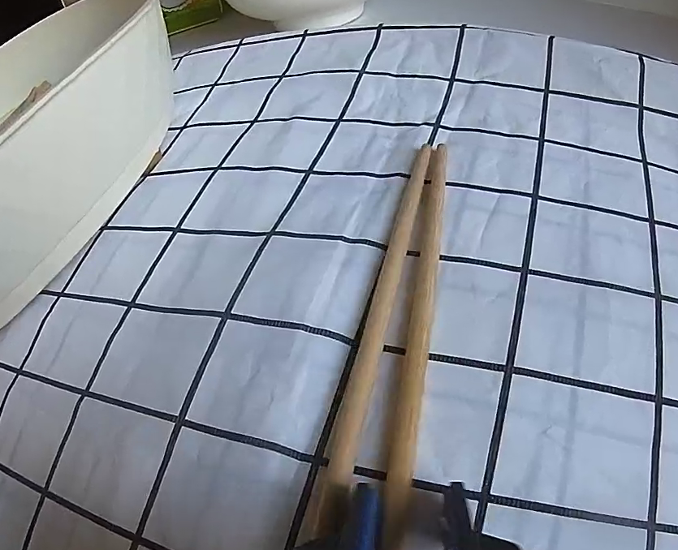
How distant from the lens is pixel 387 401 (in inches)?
5.43

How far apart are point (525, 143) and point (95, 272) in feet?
0.64

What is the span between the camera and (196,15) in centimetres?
40.0

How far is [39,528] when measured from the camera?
13.3 cm

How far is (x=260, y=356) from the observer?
0.513ft

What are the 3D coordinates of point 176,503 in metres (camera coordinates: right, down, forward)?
(-0.050, 0.064, 0.130)

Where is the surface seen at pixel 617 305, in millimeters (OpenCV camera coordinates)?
(90, 7, 145)

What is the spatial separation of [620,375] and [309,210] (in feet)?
0.42

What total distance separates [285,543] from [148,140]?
19.6cm

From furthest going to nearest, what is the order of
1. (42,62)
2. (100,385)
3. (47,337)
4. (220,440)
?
(42,62)
(47,337)
(100,385)
(220,440)

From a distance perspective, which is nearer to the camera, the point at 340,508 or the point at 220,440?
the point at 340,508

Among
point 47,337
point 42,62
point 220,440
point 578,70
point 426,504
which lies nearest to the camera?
point 426,504

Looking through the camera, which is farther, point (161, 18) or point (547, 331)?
point (161, 18)

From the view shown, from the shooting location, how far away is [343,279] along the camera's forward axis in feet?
0.56

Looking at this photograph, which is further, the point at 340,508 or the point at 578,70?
the point at 578,70

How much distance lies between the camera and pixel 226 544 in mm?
120

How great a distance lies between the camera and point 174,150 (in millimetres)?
257

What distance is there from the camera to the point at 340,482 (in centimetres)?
12.4

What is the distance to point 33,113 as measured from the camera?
152 mm

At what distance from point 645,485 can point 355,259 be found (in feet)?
0.39

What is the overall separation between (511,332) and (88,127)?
17.9 centimetres

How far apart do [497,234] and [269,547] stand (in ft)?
0.42

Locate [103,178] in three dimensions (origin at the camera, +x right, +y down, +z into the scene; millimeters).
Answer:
(-104, -47, 202)
